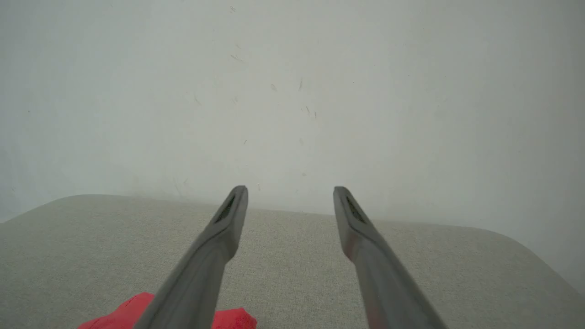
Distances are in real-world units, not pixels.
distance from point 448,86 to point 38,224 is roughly 88.1cm
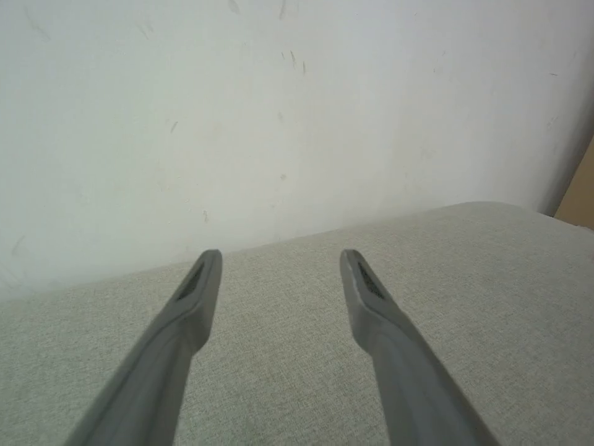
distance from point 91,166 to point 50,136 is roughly 5.1cm
